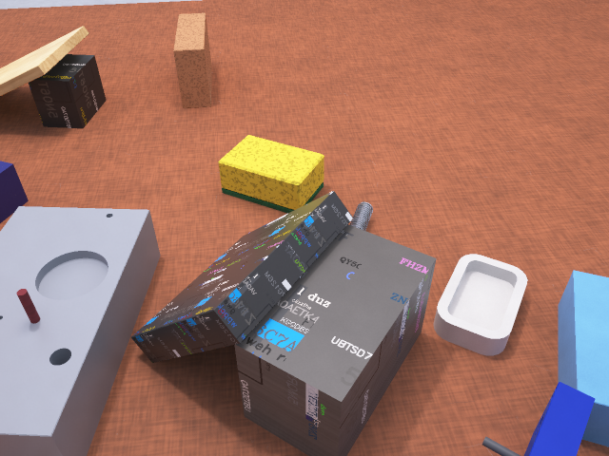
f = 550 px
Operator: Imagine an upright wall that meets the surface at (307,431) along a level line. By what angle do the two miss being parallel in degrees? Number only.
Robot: 0
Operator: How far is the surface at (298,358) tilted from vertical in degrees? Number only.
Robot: 90
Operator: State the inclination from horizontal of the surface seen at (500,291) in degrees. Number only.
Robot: 0
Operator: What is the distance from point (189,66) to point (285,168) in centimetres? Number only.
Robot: 23.8
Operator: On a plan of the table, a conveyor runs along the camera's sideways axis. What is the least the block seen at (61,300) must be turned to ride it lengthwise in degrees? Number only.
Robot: 87
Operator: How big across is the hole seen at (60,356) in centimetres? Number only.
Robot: 1.3
